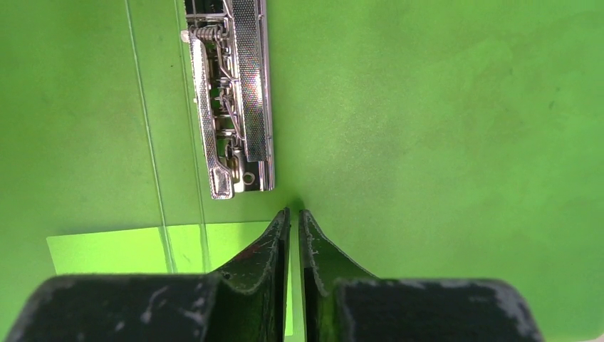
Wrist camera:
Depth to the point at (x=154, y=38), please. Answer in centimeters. ~12.4 cm
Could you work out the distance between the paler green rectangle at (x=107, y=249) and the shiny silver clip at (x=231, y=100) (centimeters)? ~9.8 cm
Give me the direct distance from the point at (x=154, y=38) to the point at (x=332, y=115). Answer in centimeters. ~8.0 cm
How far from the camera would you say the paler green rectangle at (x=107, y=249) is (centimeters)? ~15.1 cm
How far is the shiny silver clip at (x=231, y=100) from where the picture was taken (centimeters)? ~13.2 cm
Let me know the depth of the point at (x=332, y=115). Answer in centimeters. ~13.9 cm
